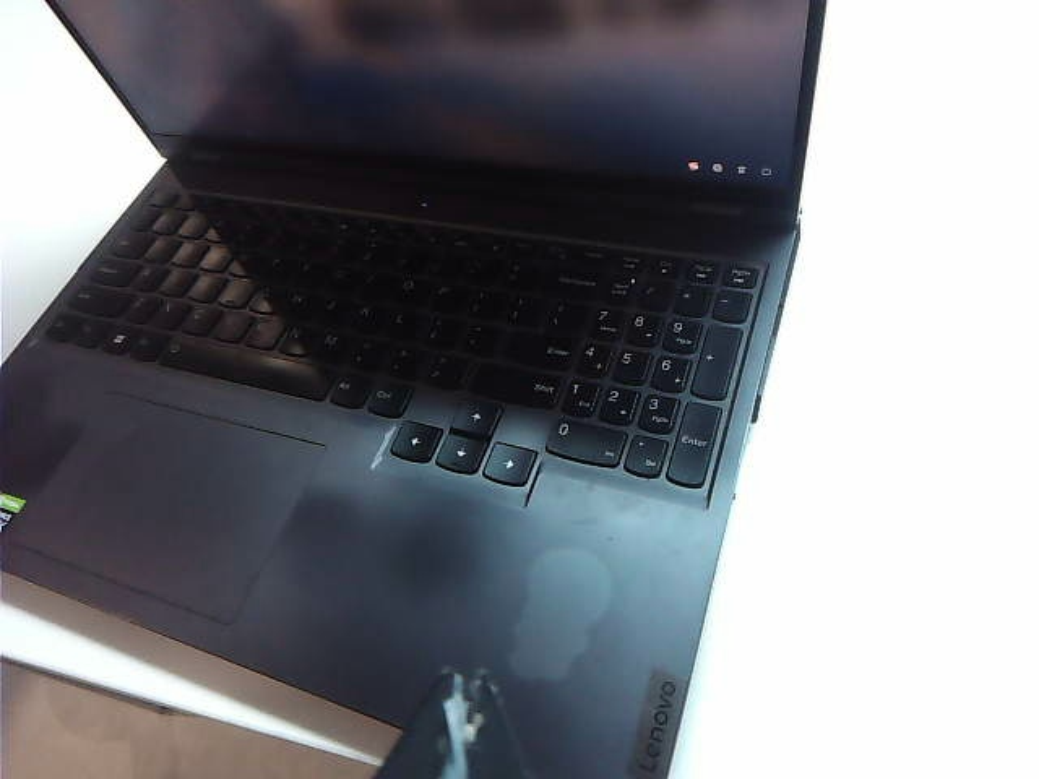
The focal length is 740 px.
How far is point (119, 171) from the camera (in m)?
0.484
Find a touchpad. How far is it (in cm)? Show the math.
Location: (171, 502)
Edge pixels: (133, 588), (199, 415)
Span in the image = sqrt((199 - 133)^2 + (588 - 415)^2) = 185 px
Real span ≈ 7.6 cm
Depth = focal length * real span / span in the image = 740 * 7.6 / 185 = 30.4 cm
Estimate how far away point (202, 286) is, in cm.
37.3
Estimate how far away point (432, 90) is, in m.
0.323
